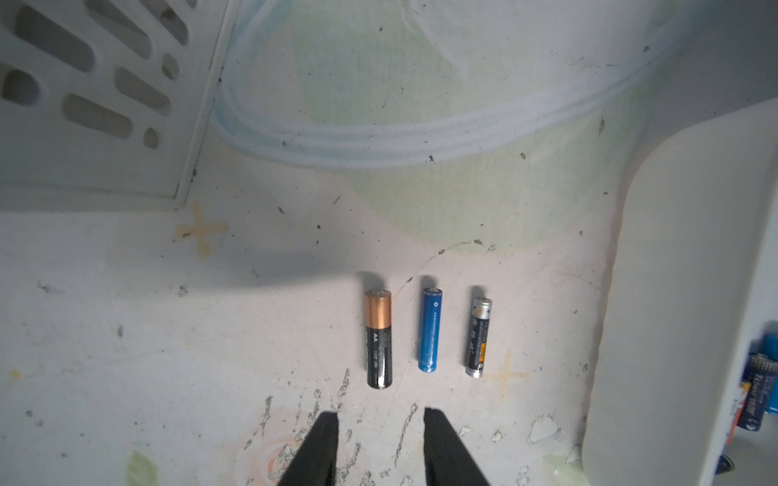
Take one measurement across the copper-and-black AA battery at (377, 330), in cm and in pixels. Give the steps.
Physical size ~ 5.0 cm
Edges: (377, 289), (379, 388)
Apparent size = sqrt((379 - 377)**2 + (388 - 289)**2) = 99 px
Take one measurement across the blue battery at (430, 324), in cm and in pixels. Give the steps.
Physical size ~ 4.5 cm
Edges: (427, 372), (433, 288)
Apparent size = sqrt((433 - 427)**2 + (372 - 288)**2) = 84 px
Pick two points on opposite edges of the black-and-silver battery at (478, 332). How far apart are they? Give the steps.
Physical size ~ 4.4 cm
Edges: (472, 376), (483, 297)
Apparent size = sqrt((483 - 472)**2 + (376 - 297)**2) = 80 px
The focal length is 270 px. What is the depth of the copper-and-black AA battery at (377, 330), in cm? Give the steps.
Distance = focal length * physical size / apparent size = 270 * 5.0 / 99 = 13.6 cm
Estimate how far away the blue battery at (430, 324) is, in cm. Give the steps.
Distance = focal length * physical size / apparent size = 270 * 4.5 / 84 = 14.5 cm
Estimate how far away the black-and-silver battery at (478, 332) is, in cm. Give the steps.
Distance = focal length * physical size / apparent size = 270 * 4.4 / 80 = 14.8 cm
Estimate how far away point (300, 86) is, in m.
0.127
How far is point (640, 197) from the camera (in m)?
0.141
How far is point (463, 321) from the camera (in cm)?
15.7
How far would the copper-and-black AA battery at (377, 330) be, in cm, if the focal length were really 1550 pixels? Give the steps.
Distance = focal length * physical size / apparent size = 1550 * 5.0 / 99 = 78.3 cm
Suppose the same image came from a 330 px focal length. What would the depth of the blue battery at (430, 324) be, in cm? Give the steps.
Distance = focal length * physical size / apparent size = 330 * 4.5 / 84 = 17.7 cm
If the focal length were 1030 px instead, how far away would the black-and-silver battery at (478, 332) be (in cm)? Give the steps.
Distance = focal length * physical size / apparent size = 1030 * 4.4 / 80 = 56.6 cm
